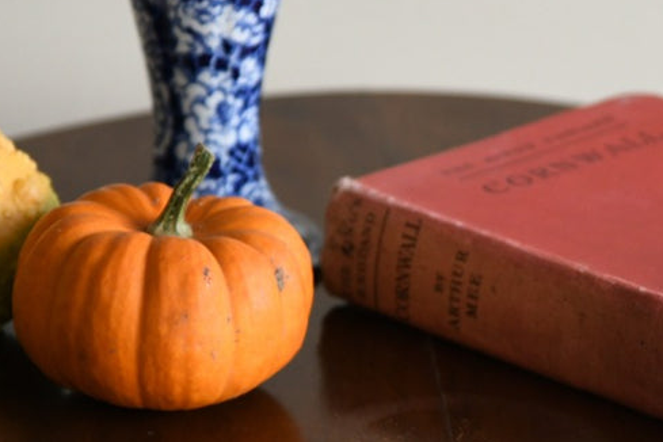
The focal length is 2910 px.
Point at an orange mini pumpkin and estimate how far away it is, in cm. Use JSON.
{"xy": [163, 293], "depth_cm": 84.1}
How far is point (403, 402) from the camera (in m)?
0.893
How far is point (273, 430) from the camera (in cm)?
87.2
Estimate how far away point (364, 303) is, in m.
0.946
